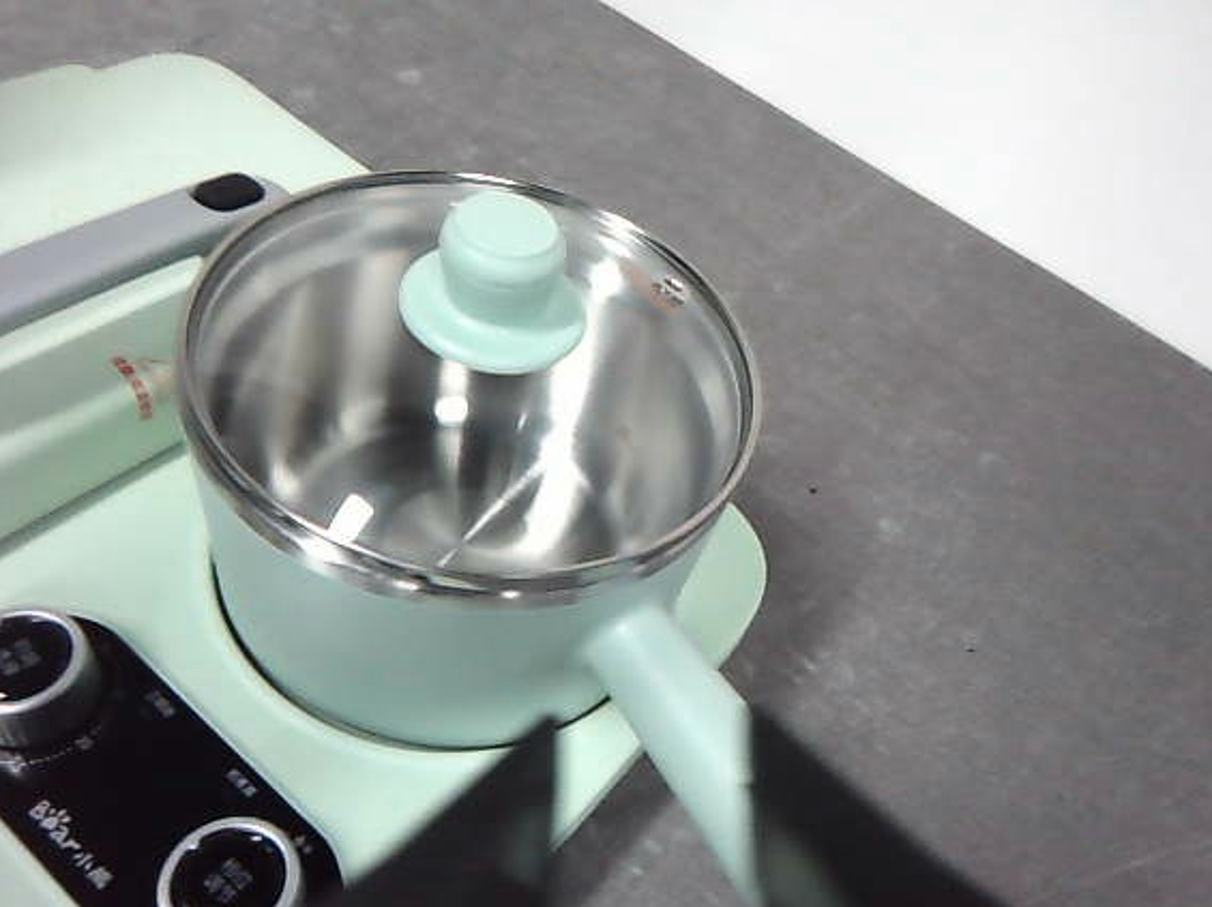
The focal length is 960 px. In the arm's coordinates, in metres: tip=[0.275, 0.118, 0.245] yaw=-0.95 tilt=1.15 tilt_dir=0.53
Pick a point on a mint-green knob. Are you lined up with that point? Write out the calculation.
Mint-green knob: at (492, 301)
Where the gripper would land if it went straight down: below the picture
Offset right in the picture ≈ -0.035 m
Offset up in the picture ≈ 0.140 m
Picture right, in the arm's axes = (cos(yaw), sin(yaw)) = (cos(-0.95), sin(-0.95)) = (0.582, -0.813)
Picture up, in the arm's axes = (-sin(yaw), cos(yaw)) = (0.813, 0.582)
Move = offset right × picture right + offset up × picture up = -0.035 × (0.582, -0.813) + 0.140 × (0.813, 0.582) = (0.093, 0.110) m
New position = tip + move = (0.275, 0.118) + (0.093, 0.110) = (0.368, 0.228) m
Distance to move = √(0.093² + 0.110²) = 0.144 m
Lined up (within 0.02 m)? 0.144 ≥ 0.02, so no
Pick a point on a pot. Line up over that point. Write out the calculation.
Pot: at (483, 359)
Where the gripper would land if it went straight down: below the picture
Offset right in the picture ≈ -0.035 m
Offset up in the picture ≈ 0.133 m
Picture right, in the arm's axes = (cos(yaw), sin(yaw)) = (cos(-0.95), sin(-0.95)) = (0.582, -0.813)
Picture up, in the arm's axes = (-sin(yaw), cos(yaw)) = (0.813, 0.582)
Move = offset right × picture right + offset up × picture up = -0.035 × (0.582, -0.813) + 0.133 × (0.813, 0.582) = (0.088, 0.106) m
New position = tip + move = (0.275, 0.118) + (0.088, 0.106) = (0.363, 0.224) m
Distance to move = √(0.088² + 0.106²) = 0.138 m
Lined up to begin with (within 0.02 m)? 0.138 ≥ 0.02, so no
